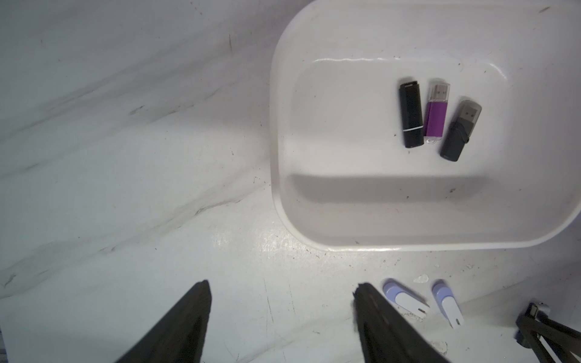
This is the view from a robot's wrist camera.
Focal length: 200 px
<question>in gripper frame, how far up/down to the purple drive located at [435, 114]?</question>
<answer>Up 5.2 centimeters</answer>
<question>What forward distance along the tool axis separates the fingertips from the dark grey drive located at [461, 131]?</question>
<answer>Roughly 13.4 centimeters</answer>
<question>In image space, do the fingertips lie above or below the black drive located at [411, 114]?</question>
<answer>Below</answer>
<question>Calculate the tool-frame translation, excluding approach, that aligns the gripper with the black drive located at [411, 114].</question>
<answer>Right 12.0 centimeters, up 5.2 centimeters</answer>
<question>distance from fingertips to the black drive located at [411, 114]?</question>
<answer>Roughly 18.9 centimeters</answer>
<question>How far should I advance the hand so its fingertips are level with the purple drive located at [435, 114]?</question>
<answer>Roughly 13.9 centimeters</answer>
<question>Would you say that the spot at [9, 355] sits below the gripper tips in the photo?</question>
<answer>Yes</answer>
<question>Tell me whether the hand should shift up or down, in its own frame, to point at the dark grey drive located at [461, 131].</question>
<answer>Up</answer>
